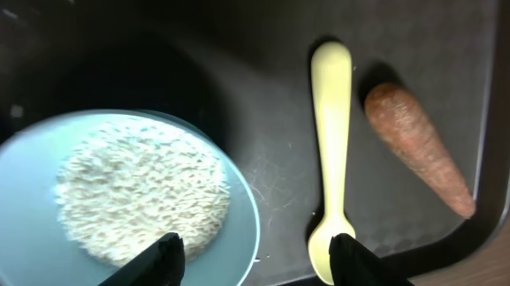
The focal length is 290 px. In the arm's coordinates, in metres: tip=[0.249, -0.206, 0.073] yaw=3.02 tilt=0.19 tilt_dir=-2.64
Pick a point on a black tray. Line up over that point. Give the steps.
Black tray: pixel (78, 54)
Where the gripper would land: (241, 193)
Offset right in the image ≈ -0.076 m
Offset up in the image ≈ 0.058 m
Image right, in the arm's axes = (cos(yaw), sin(yaw)) = (cos(3.02), sin(3.02)) = (-0.993, 0.121)
Image up, in the arm's axes = (-sin(yaw), cos(yaw)) = (-0.121, -0.993)
Move = offset right * image right + offset up * image up = -0.076 * (-0.993, 0.121) + 0.058 * (-0.121, -0.993) = (0.068, -0.067) m
Target = tip + move = (0.249, -0.206) + (0.068, -0.067) = (0.317, -0.273) m
Length of the move = sqrt(0.068^2 + (-0.067)^2) = 0.095 m
Lined up before moving (within 0.02 m)? 0.095 >= 0.02, so no
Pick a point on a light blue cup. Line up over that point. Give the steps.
Light blue cup: pixel (38, 265)
Where the gripper would land: (241, 193)
Offset right in the image ≈ -0.100 m
Offset up in the image ≈ -0.040 m
Image right, in the arm's axes = (cos(yaw), sin(yaw)) = (cos(3.02), sin(3.02)) = (-0.993, 0.121)
Image up, in the arm's axes = (-sin(yaw), cos(yaw)) = (-0.121, -0.993)
Move = offset right * image right + offset up * image up = -0.100 * (-0.993, 0.121) + (-0.040) * (-0.121, -0.993) = (0.104, 0.028) m
Target = tip + move = (0.249, -0.206) + (0.104, 0.028) = (0.353, -0.178) m
Length of the move = sqrt(0.104^2 + 0.028^2) = 0.108 m
Lined up before moving (within 0.02 m)? 0.108 >= 0.02, so no
